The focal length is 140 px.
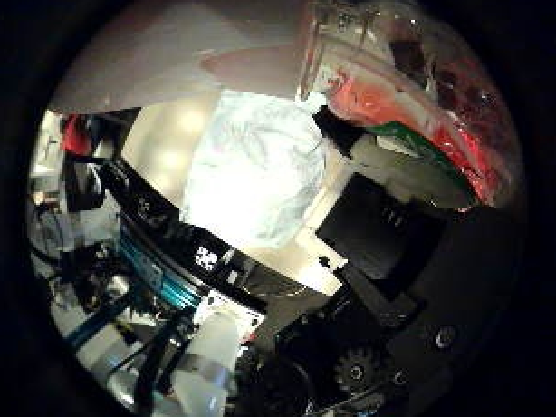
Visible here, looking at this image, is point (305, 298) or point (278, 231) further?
point (305, 298)

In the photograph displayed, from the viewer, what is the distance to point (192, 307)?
10.42 inches

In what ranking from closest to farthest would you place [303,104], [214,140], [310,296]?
[303,104] < [214,140] < [310,296]

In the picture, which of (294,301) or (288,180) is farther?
(294,301)

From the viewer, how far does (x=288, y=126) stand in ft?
0.785

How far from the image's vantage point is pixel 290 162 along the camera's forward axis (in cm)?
25.8

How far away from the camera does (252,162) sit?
0.869 feet

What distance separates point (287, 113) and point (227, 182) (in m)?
0.186

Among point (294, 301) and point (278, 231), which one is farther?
point (294, 301)

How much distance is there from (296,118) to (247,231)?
25.0 centimetres

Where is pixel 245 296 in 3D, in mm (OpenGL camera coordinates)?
(-76, -206, -284)

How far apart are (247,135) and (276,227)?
0.192 metres

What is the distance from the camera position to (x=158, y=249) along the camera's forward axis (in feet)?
0.820

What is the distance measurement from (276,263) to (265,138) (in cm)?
26.7

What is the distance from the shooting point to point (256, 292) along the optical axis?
108.2 cm

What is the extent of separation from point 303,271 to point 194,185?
32.0cm

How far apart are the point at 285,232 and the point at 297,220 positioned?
0.035m

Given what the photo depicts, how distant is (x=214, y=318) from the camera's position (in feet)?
0.767

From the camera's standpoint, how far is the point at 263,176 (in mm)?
276

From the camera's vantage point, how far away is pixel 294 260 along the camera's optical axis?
299mm

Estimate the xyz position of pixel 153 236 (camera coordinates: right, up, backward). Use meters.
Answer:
(-0.320, -0.074, -0.270)

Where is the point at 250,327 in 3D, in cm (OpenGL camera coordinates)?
(-6.2, -27.5, -25.2)

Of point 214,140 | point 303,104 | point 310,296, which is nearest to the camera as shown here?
point 303,104
